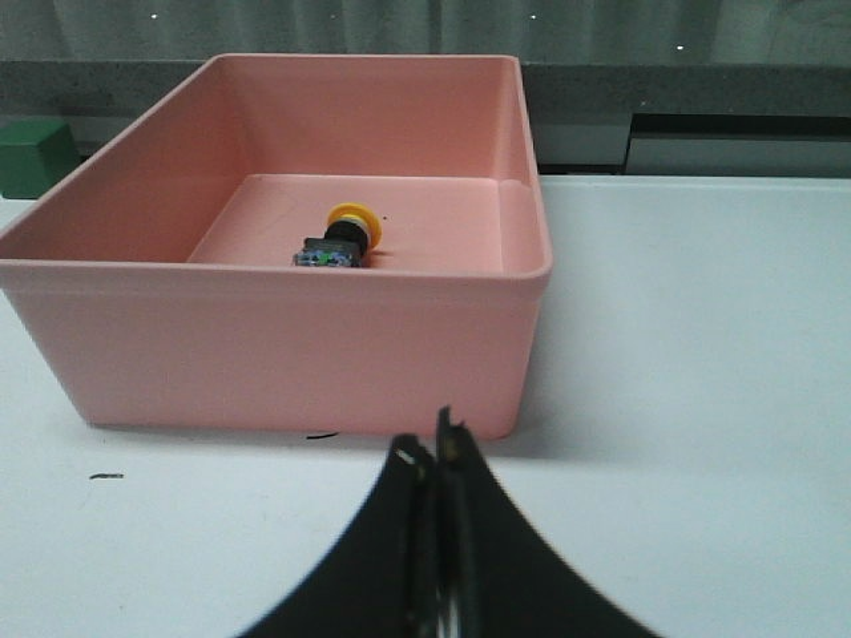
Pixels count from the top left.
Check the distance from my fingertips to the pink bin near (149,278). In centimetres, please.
19.1 cm
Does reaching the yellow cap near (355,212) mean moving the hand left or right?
Left
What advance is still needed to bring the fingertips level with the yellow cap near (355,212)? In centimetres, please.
33.5 cm
